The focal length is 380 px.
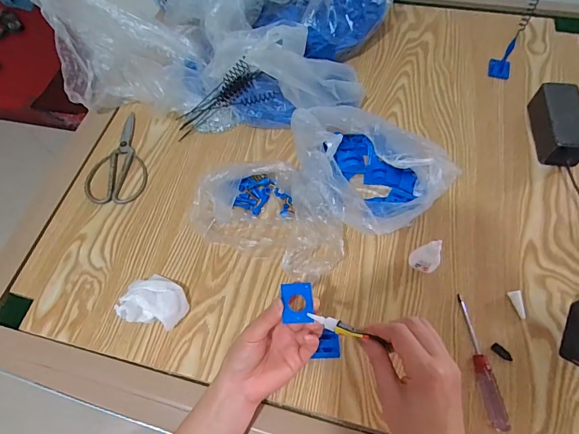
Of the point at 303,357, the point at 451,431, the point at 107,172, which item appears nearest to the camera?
the point at 451,431

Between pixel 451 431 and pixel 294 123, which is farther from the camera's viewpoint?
pixel 294 123

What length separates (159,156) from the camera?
62.7cm

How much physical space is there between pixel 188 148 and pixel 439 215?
16.04 inches

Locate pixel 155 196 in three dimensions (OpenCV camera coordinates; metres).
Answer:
(-0.210, -0.031, 0.587)

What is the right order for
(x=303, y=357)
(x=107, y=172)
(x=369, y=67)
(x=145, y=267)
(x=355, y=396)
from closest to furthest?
1. (x=303, y=357)
2. (x=355, y=396)
3. (x=145, y=267)
4. (x=107, y=172)
5. (x=369, y=67)

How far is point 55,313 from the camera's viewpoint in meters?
0.495

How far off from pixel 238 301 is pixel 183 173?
231 millimetres

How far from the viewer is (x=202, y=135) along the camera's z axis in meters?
0.646

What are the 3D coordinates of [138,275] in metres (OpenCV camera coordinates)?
(-0.211, 0.082, 0.523)

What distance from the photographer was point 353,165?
0.599m

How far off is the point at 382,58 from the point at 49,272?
2.225ft

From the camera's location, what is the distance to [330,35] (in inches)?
26.52

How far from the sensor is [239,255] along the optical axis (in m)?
0.537

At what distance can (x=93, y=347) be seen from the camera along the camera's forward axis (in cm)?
47.5

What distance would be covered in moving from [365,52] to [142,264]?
0.570 m

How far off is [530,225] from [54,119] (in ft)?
6.361

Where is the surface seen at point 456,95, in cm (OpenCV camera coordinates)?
(29.2, -21.4, 69.1)

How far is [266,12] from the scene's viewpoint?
0.718m

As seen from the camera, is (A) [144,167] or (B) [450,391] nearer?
(B) [450,391]

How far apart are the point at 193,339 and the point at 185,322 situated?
0.025 metres

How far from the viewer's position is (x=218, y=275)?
52.5 centimetres
